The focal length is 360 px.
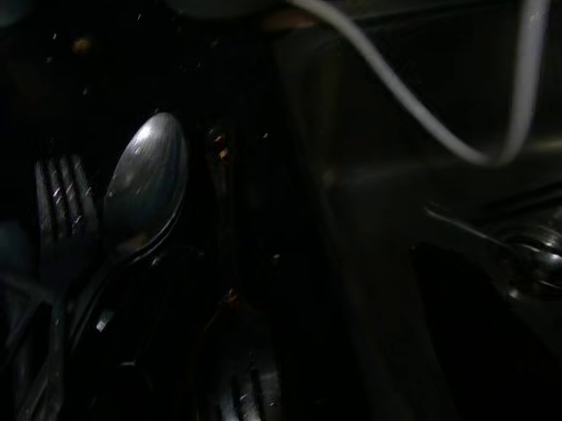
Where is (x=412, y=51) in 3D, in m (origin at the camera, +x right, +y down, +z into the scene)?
(0.112, -0.139, 0.314)

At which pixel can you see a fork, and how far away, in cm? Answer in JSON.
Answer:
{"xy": [56, 197], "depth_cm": 14.7}

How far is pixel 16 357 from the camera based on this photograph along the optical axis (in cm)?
11.2

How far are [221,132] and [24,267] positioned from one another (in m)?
0.10

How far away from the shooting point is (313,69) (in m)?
0.29

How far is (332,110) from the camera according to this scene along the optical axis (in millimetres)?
328

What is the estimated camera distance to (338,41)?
0.29m

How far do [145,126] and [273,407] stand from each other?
0.12m

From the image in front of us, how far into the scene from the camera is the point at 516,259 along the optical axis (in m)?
0.38

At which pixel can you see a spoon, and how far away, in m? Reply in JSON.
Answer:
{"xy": [146, 181], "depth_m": 0.147}

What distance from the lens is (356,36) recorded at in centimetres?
29.4

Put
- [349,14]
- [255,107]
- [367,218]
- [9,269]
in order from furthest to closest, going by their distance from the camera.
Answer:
[367,218], [349,14], [255,107], [9,269]

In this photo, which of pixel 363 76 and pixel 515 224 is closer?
pixel 363 76

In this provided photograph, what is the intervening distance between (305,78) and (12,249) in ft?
0.75

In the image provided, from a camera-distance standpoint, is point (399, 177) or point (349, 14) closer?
point (349, 14)

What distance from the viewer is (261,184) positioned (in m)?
0.17

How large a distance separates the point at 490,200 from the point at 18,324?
44.1 cm

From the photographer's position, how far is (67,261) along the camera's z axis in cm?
13.0

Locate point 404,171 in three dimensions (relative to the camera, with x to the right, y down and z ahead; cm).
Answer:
(13.7, -4.3, 41.2)
